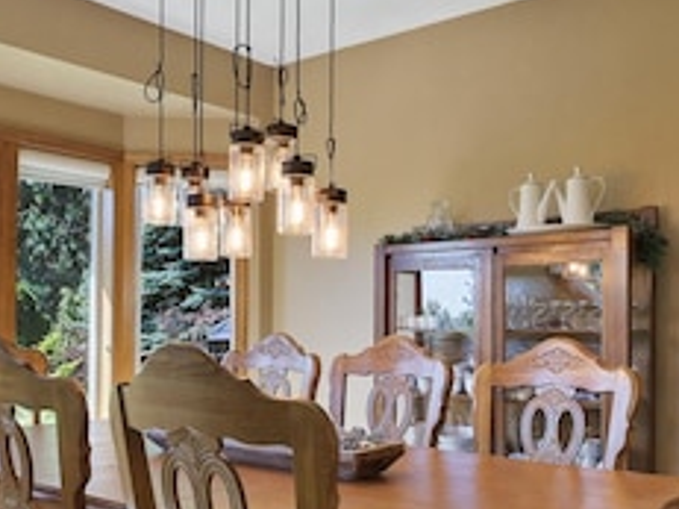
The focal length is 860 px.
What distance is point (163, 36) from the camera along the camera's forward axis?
436 centimetres

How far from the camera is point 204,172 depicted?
2555 millimetres

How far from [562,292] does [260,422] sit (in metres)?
2.55

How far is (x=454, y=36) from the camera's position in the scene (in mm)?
4348

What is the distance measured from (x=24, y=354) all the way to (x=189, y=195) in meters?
1.23

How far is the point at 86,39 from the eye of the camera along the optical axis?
4033mm

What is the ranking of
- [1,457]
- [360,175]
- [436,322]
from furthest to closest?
[360,175] → [436,322] → [1,457]

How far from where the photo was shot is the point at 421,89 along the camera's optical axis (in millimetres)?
4440

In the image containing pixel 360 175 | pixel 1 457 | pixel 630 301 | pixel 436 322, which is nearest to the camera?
pixel 1 457

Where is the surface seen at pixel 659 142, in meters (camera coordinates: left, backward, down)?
(-1.31, -3.64, -0.44)

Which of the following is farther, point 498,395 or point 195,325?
point 195,325

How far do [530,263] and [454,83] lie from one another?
45.3 inches

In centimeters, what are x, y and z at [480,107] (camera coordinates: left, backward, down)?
(-66, -421, -68)

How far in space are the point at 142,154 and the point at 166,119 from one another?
0.76 ft

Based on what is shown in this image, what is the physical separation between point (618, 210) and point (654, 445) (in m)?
0.98

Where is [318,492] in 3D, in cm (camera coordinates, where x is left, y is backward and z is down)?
(3, -122, 35)

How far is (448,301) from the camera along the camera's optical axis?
3.87m

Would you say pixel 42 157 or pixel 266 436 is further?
pixel 42 157

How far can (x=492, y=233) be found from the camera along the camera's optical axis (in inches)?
148

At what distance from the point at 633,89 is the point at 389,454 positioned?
7.39 ft

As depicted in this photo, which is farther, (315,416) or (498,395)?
(498,395)

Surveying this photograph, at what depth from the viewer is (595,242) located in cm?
339

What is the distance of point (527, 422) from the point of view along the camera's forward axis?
2.72 meters
